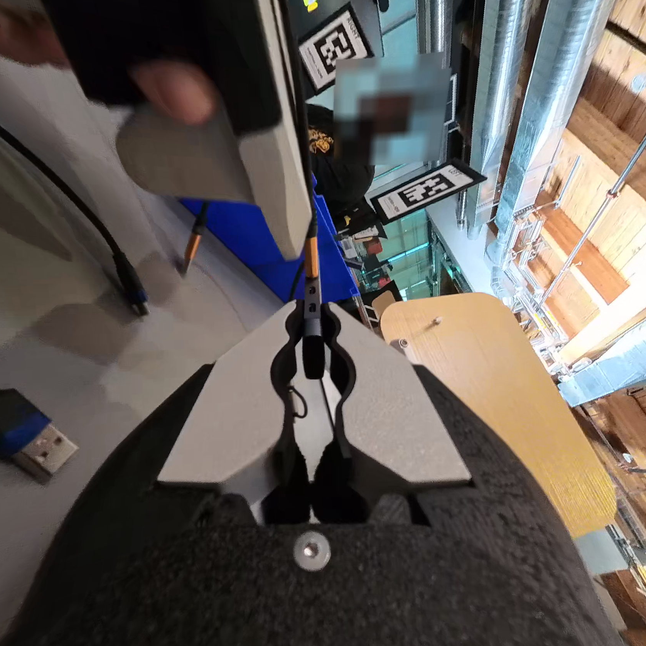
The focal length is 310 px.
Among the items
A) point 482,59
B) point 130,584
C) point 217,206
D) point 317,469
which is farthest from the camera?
point 482,59

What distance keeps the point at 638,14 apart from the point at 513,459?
13.876ft

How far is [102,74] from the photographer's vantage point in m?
0.087

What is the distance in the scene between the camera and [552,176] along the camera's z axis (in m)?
4.131

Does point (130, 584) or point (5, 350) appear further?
point (5, 350)

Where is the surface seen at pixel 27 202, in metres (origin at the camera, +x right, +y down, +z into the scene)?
(-0.124, -0.050, 0.131)

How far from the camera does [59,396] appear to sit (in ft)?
0.364

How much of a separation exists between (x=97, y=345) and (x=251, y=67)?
0.402 feet

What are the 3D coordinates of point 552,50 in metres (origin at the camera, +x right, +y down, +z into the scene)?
(1.858, -2.197, 2.663)

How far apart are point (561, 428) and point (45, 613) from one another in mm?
535

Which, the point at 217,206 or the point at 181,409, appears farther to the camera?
the point at 217,206

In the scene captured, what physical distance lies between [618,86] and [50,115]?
4.383m

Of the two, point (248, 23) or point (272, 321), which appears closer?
point (248, 23)

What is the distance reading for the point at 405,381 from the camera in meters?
0.089

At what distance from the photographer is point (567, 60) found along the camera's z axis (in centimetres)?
261.9

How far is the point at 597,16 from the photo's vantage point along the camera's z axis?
236.8 centimetres

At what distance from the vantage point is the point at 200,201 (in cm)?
26.4

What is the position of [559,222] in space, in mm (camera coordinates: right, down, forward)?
(3062, -1284, 4161)

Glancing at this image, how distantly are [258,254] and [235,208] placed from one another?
0.069m

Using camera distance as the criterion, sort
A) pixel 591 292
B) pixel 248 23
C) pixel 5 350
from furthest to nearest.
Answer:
1. pixel 591 292
2. pixel 5 350
3. pixel 248 23

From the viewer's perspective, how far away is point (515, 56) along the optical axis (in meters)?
3.165

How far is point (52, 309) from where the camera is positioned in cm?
12.2

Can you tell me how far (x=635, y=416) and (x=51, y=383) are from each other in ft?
19.145
